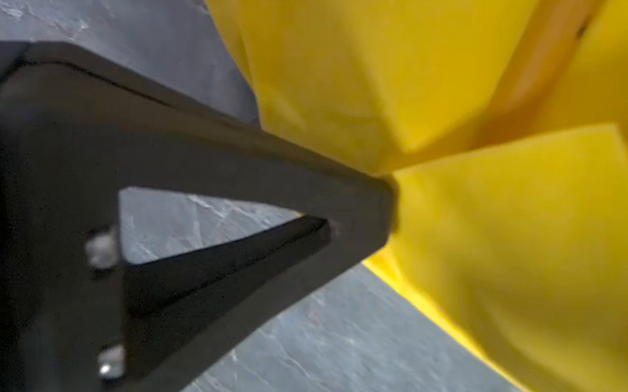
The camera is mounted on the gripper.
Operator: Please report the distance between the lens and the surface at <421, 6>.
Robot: 100 mm
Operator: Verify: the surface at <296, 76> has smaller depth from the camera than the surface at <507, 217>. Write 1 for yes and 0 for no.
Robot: 0
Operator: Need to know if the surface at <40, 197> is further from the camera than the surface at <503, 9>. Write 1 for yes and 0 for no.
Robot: 0
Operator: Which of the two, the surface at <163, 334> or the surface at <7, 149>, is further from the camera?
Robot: The surface at <163, 334>
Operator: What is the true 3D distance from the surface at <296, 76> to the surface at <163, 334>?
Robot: 65 mm
